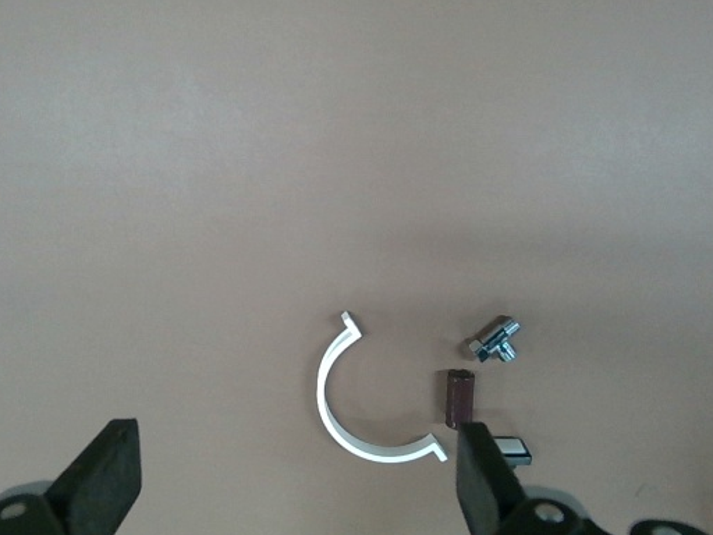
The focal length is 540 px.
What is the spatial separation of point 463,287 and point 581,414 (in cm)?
20.8

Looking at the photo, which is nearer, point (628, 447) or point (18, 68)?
point (18, 68)

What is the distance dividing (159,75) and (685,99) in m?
0.560

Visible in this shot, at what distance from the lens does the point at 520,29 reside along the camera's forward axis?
1.839 ft

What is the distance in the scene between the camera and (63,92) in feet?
1.765

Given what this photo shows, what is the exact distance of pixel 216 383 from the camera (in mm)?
602

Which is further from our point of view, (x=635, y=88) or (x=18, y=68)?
(x=635, y=88)

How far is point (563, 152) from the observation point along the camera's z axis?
58.6cm

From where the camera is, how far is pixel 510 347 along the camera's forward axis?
1.967ft

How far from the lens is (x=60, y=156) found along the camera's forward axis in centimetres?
54.9

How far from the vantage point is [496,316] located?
612 mm

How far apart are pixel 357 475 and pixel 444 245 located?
283 mm

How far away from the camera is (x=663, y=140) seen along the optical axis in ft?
1.939

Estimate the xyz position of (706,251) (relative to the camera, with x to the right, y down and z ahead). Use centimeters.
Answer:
(39.0, -1.8, 61.6)

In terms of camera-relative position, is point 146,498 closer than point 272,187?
No

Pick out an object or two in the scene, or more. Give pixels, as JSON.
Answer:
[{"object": "white half-ring clamp", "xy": [323, 404]}]

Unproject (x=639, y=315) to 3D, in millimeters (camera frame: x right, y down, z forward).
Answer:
(319, 54, 623)

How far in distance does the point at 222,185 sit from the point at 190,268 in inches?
3.78
